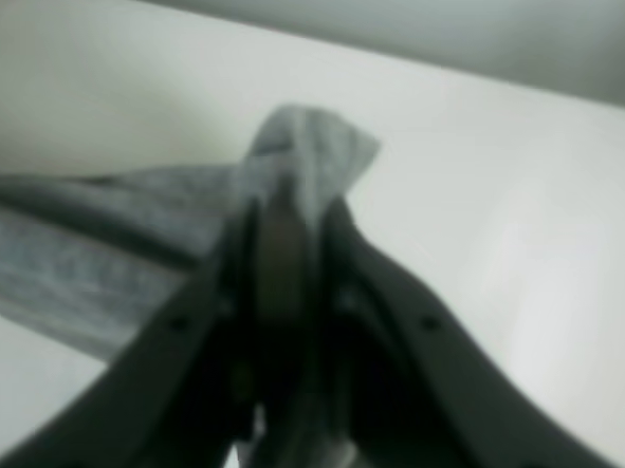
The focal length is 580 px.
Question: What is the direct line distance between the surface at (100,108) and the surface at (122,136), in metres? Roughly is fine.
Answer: 0.05 metres

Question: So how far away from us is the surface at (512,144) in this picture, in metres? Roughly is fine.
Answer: 0.44 metres

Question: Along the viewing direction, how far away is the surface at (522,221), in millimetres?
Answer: 413 millimetres

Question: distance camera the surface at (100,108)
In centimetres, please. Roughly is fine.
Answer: 54 centimetres

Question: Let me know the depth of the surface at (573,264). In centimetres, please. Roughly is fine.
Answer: 39 centimetres

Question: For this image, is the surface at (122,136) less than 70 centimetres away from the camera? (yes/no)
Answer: yes

